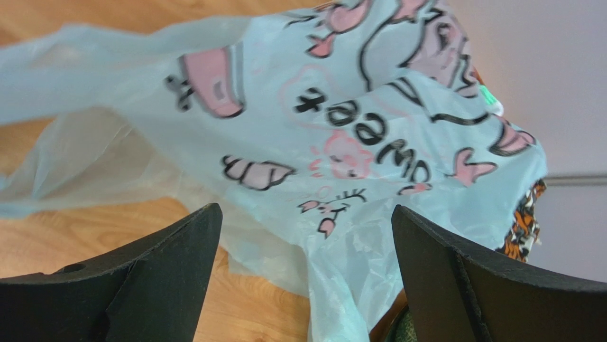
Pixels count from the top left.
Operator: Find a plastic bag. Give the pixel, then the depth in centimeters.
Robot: <342, 142>, 21 cm
